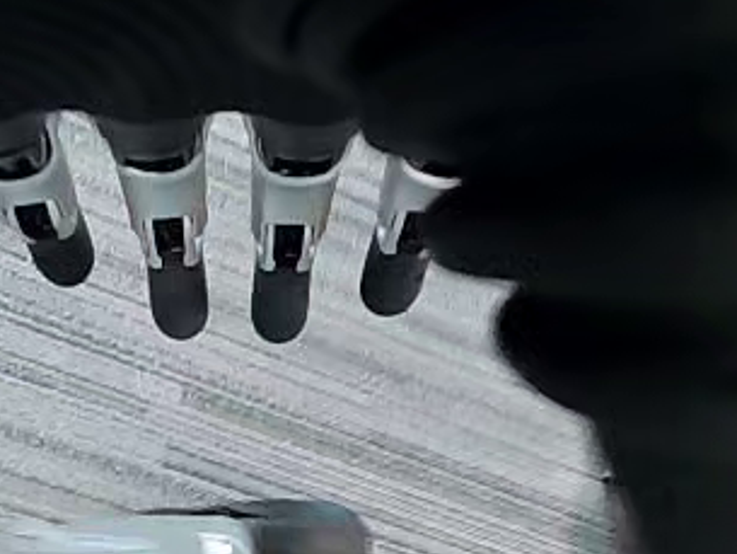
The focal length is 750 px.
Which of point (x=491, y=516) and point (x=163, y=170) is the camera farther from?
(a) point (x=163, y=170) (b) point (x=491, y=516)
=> (b) point (x=491, y=516)
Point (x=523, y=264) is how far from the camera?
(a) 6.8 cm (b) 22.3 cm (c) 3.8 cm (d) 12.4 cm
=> (a) 6.8 cm
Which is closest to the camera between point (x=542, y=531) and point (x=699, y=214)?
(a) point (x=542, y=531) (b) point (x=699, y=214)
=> (b) point (x=699, y=214)
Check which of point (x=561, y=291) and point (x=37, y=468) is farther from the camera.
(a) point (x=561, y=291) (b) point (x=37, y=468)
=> (b) point (x=37, y=468)
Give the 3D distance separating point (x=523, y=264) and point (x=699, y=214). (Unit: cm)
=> 1.4 cm
